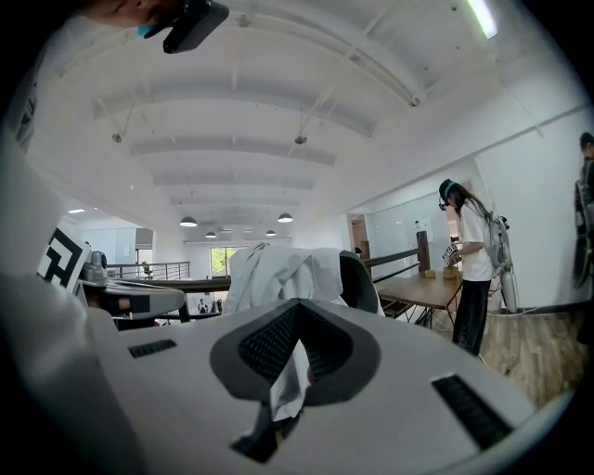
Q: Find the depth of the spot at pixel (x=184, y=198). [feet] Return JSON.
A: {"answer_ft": 14.2}
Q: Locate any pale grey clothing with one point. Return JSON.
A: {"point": [279, 270]}
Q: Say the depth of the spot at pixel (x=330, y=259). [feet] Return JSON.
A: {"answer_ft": 0.7}
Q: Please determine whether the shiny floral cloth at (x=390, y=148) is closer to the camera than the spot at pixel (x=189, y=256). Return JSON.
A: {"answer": null}
